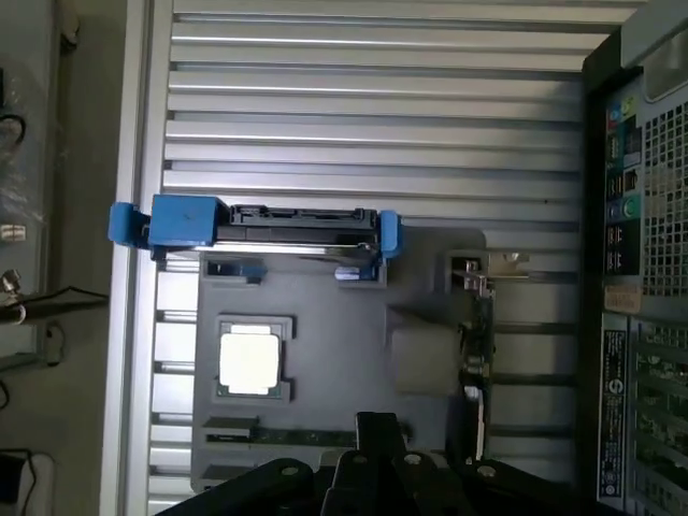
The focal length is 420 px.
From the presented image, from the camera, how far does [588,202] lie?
0.309 m

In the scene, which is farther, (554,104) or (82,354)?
(82,354)

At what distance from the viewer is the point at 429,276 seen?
32.0 cm

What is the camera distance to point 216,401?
0.305m

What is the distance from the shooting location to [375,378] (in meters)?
0.316

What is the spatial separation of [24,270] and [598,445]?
127.1 centimetres

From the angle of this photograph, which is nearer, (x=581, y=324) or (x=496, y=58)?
(x=581, y=324)

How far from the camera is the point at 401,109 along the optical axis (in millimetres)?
334

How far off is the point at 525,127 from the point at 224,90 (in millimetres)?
241

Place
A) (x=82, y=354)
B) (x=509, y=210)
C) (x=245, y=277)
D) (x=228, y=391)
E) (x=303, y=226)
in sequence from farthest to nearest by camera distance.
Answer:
1. (x=82, y=354)
2. (x=509, y=210)
3. (x=228, y=391)
4. (x=245, y=277)
5. (x=303, y=226)

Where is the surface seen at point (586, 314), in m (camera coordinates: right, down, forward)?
(0.179, 0.038, 0.308)

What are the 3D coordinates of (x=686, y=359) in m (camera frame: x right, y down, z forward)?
(0.244, 0.069, 0.297)

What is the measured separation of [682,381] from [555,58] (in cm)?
26.0

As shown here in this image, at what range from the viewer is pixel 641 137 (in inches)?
10.75

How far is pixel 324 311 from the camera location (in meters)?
0.319

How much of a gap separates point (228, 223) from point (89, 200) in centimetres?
126.4

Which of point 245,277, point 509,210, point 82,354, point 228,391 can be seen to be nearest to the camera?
point 245,277

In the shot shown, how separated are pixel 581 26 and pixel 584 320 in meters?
0.232

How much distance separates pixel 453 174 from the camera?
33.1cm

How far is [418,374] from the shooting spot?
178 millimetres

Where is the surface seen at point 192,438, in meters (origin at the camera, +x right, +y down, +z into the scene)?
(-0.112, 0.131, 0.315)

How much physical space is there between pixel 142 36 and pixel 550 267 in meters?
0.375

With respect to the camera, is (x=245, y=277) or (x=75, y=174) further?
(x=75, y=174)
